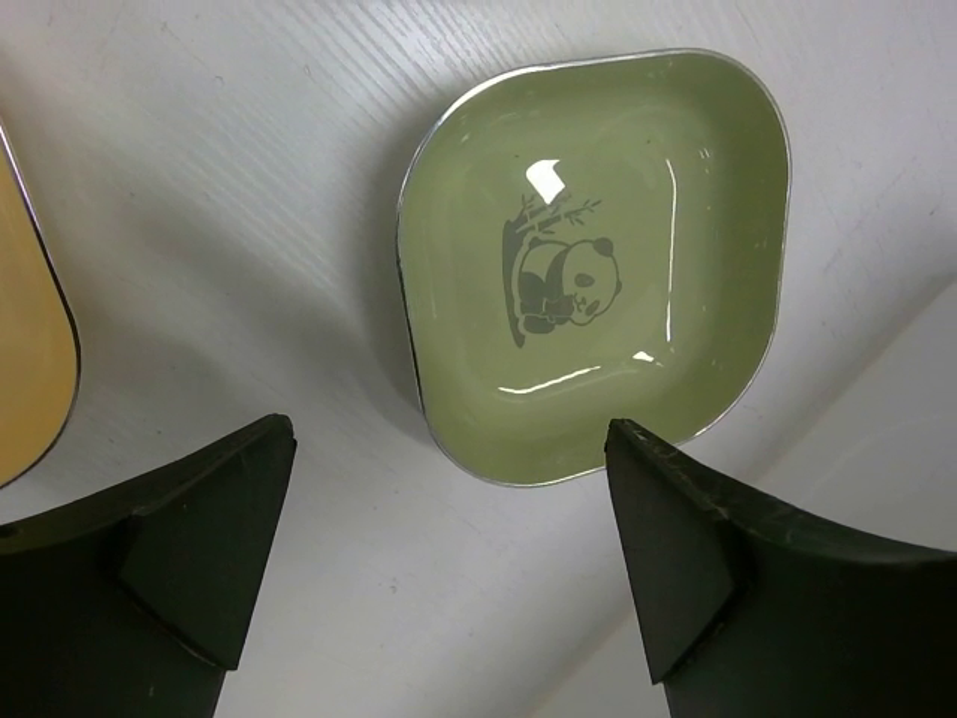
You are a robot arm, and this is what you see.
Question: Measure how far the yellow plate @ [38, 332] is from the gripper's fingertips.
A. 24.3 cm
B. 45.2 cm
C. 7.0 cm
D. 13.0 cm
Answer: D. 13.0 cm

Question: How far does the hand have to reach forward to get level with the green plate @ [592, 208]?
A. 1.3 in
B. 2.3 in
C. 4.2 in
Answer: C. 4.2 in

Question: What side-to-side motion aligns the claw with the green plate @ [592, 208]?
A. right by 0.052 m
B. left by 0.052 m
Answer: A. right by 0.052 m

